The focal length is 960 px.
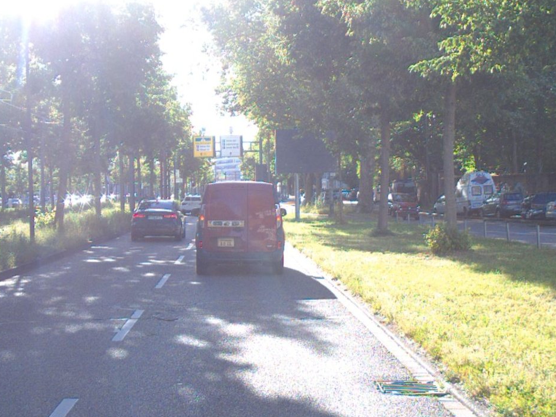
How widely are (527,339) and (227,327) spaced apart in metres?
3.62

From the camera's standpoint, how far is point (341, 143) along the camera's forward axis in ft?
140

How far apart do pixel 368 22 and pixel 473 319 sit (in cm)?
1124

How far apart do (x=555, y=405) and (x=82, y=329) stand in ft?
20.0

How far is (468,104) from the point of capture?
24.8m

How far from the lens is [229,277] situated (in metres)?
18.1

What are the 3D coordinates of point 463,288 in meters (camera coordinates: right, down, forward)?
(2.68, 1.09, 14.00)

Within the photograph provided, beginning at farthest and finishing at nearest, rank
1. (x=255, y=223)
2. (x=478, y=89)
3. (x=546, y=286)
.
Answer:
1. (x=478, y=89)
2. (x=255, y=223)
3. (x=546, y=286)

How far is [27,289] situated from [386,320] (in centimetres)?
693

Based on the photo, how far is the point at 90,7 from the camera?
22.8m

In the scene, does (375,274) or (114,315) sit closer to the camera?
(114,315)

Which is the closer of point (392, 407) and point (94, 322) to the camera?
point (392, 407)

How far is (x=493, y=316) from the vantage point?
1131 centimetres

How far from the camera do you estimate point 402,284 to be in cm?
1481

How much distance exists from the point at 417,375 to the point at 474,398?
1224 millimetres

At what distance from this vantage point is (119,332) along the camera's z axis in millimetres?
10896

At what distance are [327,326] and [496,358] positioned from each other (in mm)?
3408

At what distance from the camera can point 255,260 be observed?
58.9 feet

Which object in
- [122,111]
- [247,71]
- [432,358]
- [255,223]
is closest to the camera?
[432,358]

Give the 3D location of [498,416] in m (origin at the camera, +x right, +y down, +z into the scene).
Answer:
(1.55, 1.39, 6.83)

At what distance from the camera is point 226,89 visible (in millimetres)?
68972

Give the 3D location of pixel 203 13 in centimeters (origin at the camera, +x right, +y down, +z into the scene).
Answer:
(-394, -984, 5066)

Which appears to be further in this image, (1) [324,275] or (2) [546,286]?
(1) [324,275]
